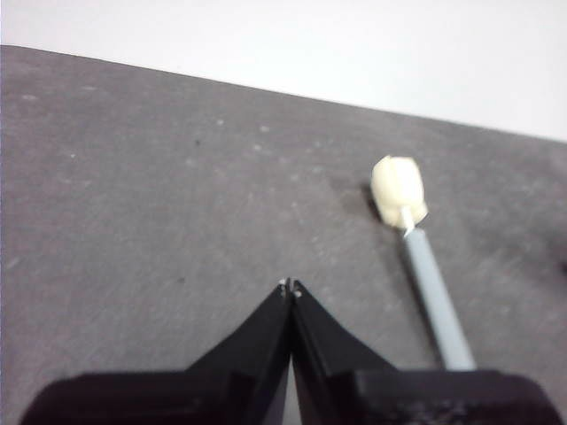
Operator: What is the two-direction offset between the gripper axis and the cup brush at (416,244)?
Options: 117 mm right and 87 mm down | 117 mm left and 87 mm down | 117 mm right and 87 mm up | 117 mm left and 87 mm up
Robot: 117 mm right and 87 mm down
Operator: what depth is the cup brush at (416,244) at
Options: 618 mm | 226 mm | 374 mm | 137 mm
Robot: 374 mm
